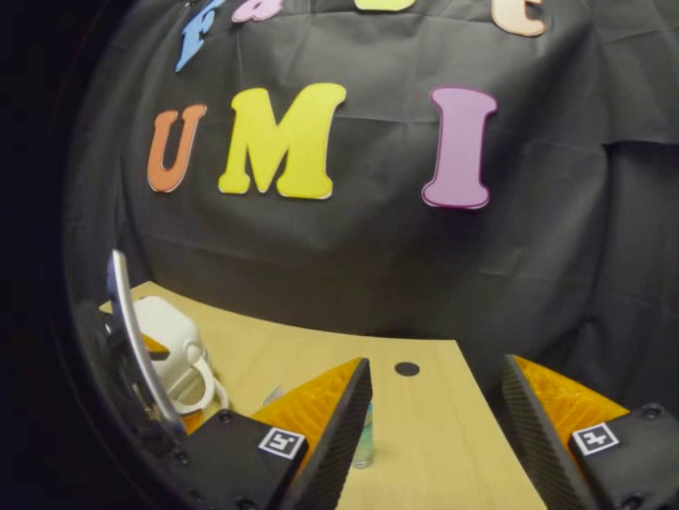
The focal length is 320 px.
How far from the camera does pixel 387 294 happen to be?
0.78 meters

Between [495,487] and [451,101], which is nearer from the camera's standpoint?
[495,487]

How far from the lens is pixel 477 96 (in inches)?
25.52

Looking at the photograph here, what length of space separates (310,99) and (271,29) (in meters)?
0.39

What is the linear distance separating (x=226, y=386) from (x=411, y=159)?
0.67m

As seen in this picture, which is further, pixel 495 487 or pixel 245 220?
pixel 245 220

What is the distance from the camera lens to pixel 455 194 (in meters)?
0.69

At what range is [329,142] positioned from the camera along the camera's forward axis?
73.4 centimetres

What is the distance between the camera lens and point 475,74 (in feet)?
2.14

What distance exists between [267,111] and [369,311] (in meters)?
0.65

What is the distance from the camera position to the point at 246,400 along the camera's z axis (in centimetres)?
51.7

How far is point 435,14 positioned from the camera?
64.8 cm

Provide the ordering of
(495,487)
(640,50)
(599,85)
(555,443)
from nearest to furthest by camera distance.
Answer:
(555,443) → (495,487) → (640,50) → (599,85)

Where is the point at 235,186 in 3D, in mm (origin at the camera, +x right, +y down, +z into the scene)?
(-284, -201, 814)

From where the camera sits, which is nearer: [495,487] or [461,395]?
[495,487]

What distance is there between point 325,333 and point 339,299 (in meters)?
0.12

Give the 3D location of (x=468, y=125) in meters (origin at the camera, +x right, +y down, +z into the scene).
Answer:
(0.287, -0.353, 0.661)

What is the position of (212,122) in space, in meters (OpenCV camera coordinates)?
(-0.401, -0.425, 0.824)

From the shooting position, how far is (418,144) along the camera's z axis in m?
0.68

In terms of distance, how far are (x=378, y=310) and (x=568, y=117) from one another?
803 mm

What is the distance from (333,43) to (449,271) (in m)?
0.77

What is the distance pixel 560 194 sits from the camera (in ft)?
2.26

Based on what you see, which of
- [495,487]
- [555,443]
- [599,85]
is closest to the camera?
[555,443]
